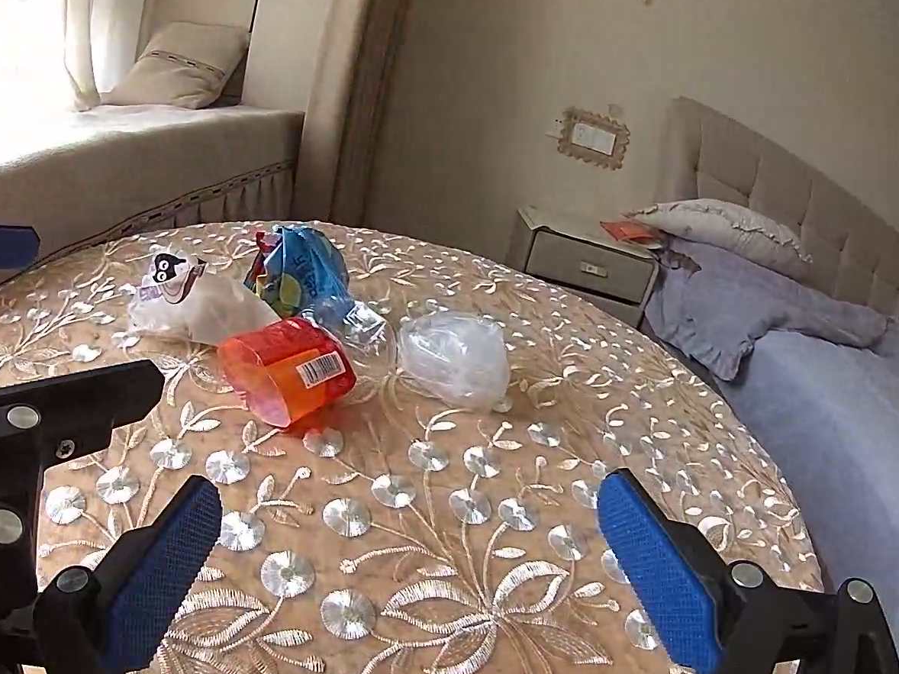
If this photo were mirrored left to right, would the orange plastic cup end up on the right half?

yes

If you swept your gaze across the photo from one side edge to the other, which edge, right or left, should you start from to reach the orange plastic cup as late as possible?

right

